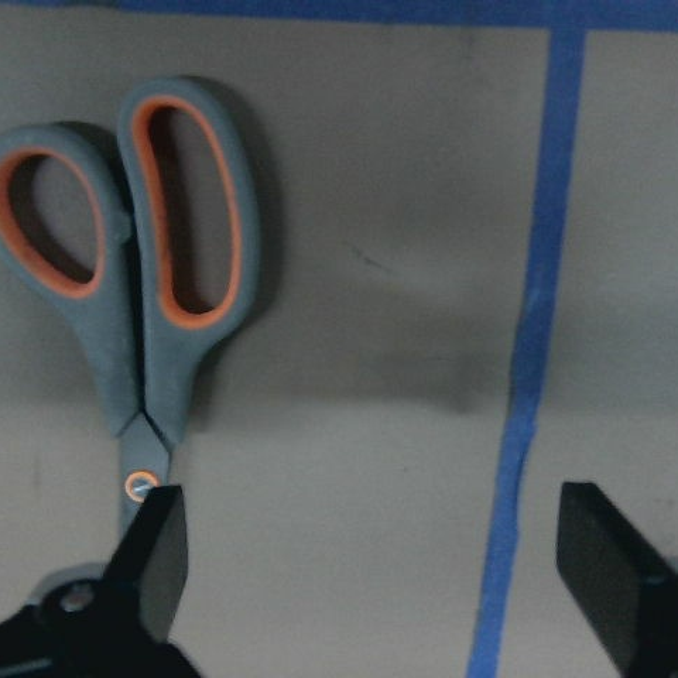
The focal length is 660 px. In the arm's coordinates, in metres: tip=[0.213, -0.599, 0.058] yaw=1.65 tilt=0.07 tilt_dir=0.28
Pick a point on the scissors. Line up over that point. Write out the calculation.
Scissors: at (144, 325)
Going straight down, the gripper lands at: (360, 398)
Gap right in the picture ≈ -0.068 m
Gap up in the picture ≈ 0.028 m
Picture right, in the arm's axes = (cos(yaw), sin(yaw)) = (cos(1.65), sin(1.65)) = (-0.079, 0.997)
Picture up, in the arm's axes = (-sin(yaw), cos(yaw)) = (-0.997, -0.079)
Move = gap right * picture right + gap up * picture up = -0.068 * (-0.079, 0.997) + 0.028 * (-0.997, -0.079) = (-0.023, -0.070) m
New position = tip + move = (0.213, -0.599) + (-0.023, -0.070) = (0.190, -0.669) m
Length of the move = sqrt((-0.023)^2 + (-0.070)^2) = 0.074 m
Lined up already (within 0.02 m)? 0.074 >= 0.02, so no
